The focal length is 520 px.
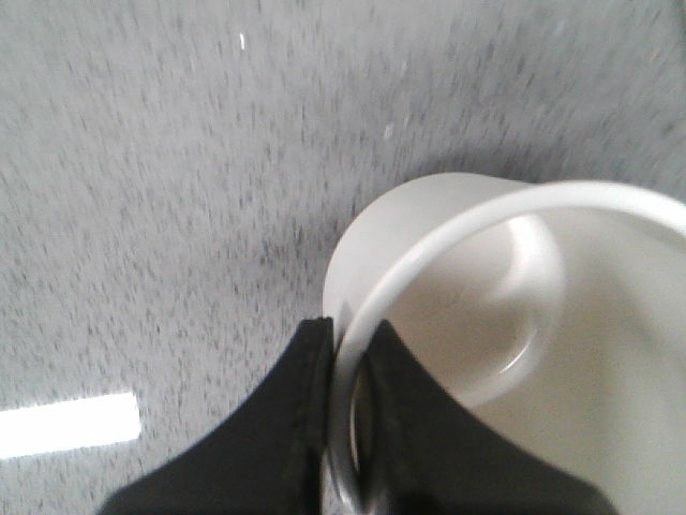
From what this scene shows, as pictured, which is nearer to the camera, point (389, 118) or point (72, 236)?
point (389, 118)

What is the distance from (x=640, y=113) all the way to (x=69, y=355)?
285 mm

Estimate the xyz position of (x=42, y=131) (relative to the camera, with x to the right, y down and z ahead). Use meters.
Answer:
(-0.154, -0.052, 0.271)

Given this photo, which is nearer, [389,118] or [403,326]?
[403,326]

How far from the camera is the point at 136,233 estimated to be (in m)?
0.26

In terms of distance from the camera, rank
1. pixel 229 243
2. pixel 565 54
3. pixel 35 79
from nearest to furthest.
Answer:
pixel 565 54, pixel 229 243, pixel 35 79

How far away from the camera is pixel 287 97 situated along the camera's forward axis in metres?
0.24

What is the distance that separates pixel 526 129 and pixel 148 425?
22.2 centimetres

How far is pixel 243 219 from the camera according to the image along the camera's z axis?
0.25 m

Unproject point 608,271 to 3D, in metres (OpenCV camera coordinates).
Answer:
(0.077, 0.011, 0.155)

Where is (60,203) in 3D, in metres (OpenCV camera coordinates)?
(-0.143, -0.015, 0.268)

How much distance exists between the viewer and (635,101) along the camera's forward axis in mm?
216

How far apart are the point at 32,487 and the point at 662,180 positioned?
0.33 metres

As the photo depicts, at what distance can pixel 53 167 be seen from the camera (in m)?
0.27

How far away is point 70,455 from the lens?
26.4 cm

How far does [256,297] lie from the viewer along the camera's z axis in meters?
0.25

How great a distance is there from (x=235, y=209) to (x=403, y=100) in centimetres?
9.3

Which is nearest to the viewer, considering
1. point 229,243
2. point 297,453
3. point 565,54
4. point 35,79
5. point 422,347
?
point 297,453

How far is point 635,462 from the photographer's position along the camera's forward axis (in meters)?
0.14

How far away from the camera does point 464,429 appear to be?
74 mm

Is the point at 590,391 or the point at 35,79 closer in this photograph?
the point at 590,391

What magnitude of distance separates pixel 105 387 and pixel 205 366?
5.4 cm

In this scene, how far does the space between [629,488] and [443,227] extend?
3.78 inches
